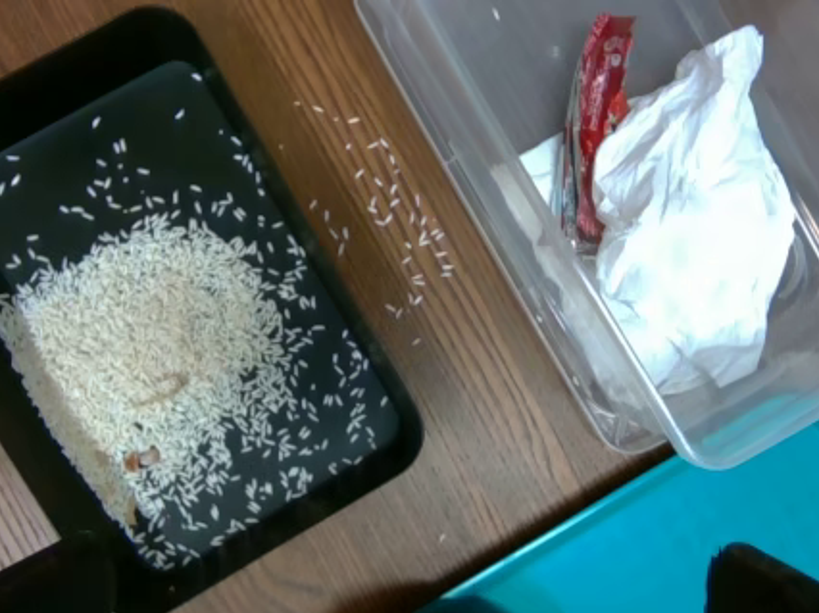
Prompt: What's the straight-line gap from fingertip to the black tray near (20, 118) in m? Reply in plain English.
Response: The black tray is located 0.354 metres from the end effector's fingertips.

